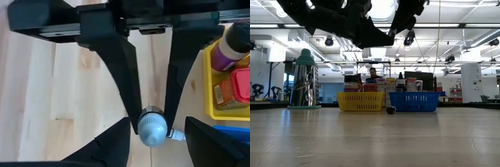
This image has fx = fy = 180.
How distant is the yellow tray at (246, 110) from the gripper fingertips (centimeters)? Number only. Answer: 25.7
